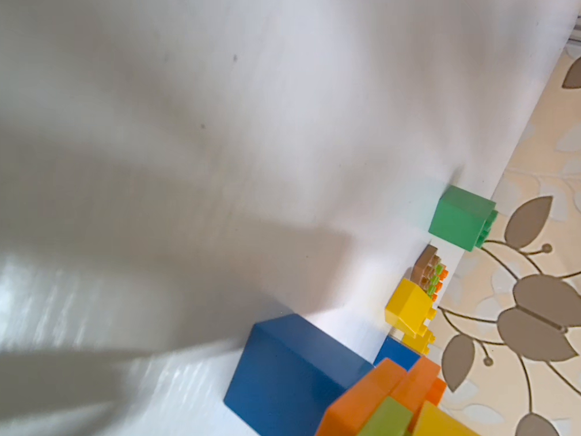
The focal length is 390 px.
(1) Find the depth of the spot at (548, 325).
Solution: Roughly 70.1 centimeters.
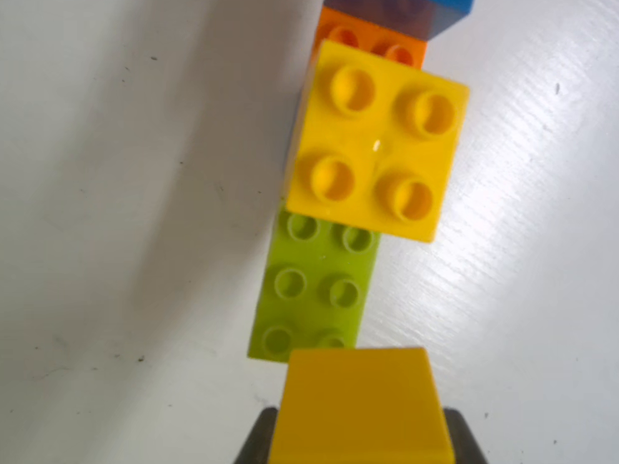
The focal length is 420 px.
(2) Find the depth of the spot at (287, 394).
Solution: Roughly 8.6 centimeters.
